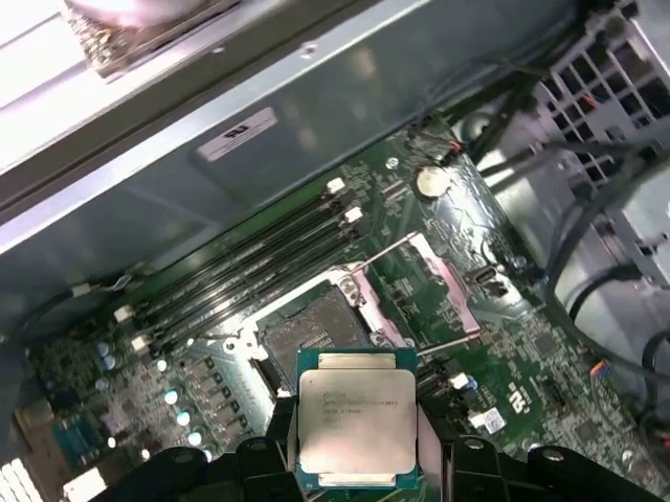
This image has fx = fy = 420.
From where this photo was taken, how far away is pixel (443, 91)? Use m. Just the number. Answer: 0.245
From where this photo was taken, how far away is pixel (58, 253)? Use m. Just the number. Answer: 0.165
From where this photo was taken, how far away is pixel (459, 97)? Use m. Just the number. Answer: 0.276
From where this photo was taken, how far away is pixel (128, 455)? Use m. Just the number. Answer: 0.256
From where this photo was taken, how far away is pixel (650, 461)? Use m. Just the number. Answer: 0.251
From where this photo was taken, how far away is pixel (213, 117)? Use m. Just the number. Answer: 0.115
